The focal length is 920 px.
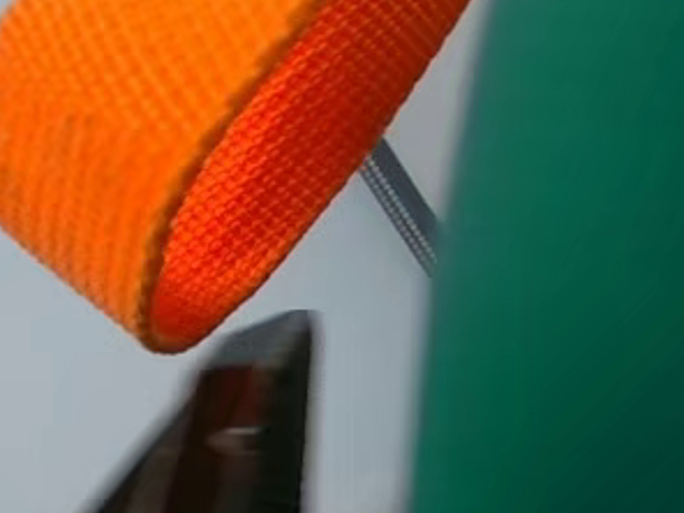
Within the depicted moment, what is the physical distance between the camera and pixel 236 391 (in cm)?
8.3

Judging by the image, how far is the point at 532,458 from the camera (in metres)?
0.060

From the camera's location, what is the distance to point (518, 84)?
0.060 meters

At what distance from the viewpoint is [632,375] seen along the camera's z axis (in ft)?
0.190

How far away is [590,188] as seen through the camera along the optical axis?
5.6 centimetres

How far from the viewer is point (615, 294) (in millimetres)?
57

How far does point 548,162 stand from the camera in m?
0.057

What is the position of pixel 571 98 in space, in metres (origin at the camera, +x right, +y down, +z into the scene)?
(0.014, -0.010, 0.056)

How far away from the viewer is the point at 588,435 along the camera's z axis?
5.9 cm

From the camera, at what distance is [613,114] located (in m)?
0.055
